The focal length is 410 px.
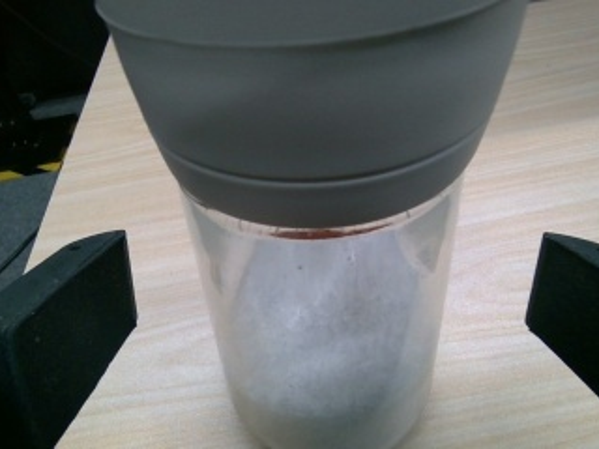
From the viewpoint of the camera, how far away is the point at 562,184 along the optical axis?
277 millimetres

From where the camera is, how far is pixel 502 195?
27.4 centimetres

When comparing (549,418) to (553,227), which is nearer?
(549,418)

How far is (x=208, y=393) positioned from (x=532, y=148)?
281mm

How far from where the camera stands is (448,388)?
0.188m

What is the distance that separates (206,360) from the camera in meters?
0.213

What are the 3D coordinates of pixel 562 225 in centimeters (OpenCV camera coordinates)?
(16.2, 0.1, 25.1)

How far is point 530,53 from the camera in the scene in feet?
1.354

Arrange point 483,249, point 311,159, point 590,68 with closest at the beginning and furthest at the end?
point 311,159
point 483,249
point 590,68

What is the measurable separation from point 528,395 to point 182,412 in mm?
161

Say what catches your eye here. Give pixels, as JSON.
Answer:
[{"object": "grey-lidded jar", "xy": [324, 281]}]

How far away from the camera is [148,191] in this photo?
30.8 centimetres

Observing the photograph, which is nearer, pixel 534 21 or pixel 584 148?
pixel 584 148

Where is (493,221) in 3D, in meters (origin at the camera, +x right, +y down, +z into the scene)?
(0.122, -0.002, 0.258)

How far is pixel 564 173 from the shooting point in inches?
11.22

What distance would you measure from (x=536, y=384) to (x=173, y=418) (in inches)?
6.71

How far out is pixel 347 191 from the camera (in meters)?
0.084

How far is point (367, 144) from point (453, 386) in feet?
0.507
